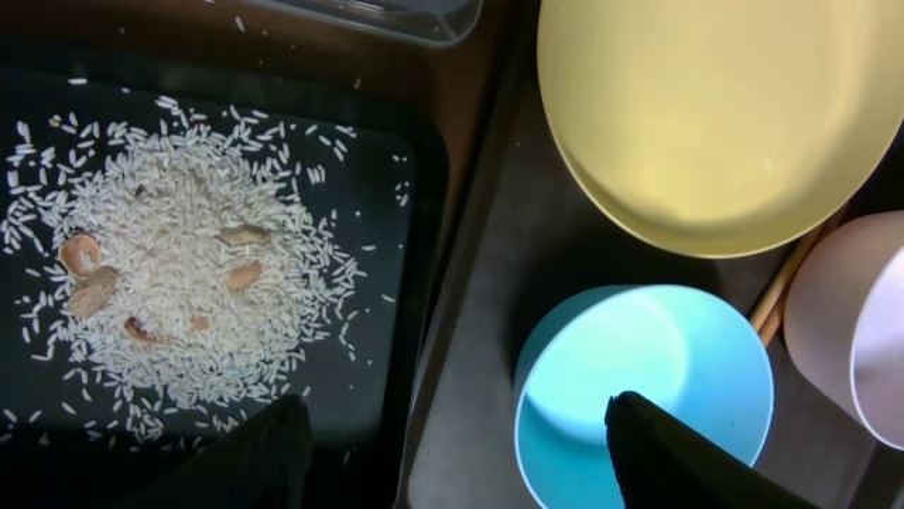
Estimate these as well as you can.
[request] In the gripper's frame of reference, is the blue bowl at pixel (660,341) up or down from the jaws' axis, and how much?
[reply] The up/down move of the end effector in its own frame that lines it up with the blue bowl at pixel (660,341) is 7.7 cm down.
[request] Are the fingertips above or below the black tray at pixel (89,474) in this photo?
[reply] The fingertips appear above the black tray at pixel (89,474) in the photo.
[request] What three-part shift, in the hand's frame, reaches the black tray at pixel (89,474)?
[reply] To get to the black tray at pixel (89,474): 17.4 cm left, 11.7 cm down and 7.7 cm forward.
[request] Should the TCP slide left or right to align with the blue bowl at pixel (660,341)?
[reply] Right for the blue bowl at pixel (660,341).
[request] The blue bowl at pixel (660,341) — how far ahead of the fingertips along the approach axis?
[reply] Roughly 13.0 cm.
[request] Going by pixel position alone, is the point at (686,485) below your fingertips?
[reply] Yes.
